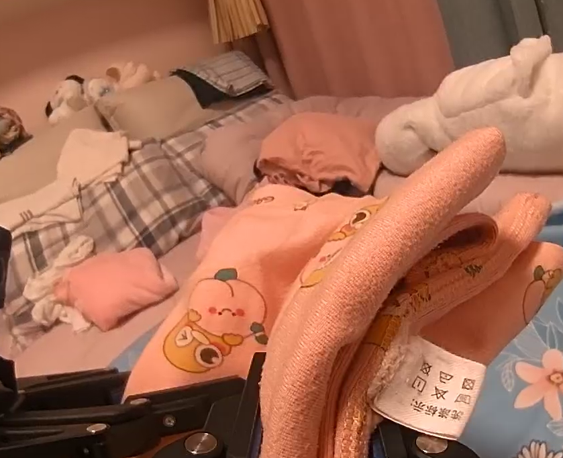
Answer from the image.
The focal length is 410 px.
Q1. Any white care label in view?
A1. Yes

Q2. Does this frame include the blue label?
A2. No

